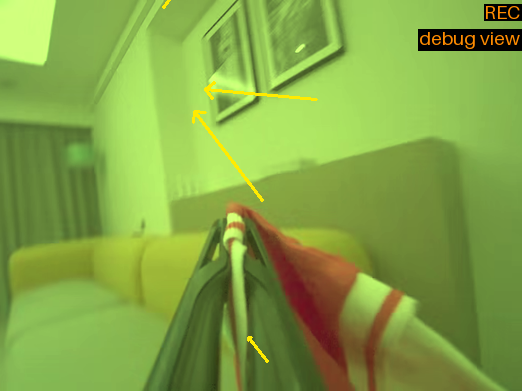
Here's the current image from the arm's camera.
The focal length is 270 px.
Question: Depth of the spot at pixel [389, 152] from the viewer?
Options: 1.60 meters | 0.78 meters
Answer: 0.78 meters

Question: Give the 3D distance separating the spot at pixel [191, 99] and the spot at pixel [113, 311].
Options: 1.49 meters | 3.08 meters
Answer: 1.49 meters

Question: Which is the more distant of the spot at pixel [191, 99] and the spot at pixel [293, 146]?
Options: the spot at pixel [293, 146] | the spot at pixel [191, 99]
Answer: the spot at pixel [191, 99]

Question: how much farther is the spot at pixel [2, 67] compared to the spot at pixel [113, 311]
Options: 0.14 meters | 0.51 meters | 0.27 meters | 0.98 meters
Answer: 0.98 meters

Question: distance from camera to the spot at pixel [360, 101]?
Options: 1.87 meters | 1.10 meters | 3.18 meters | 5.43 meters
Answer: 1.10 meters

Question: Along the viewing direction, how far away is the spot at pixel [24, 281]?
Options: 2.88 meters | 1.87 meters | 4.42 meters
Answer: 1.87 meters

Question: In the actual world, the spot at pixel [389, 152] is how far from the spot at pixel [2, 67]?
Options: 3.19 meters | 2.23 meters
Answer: 3.19 meters

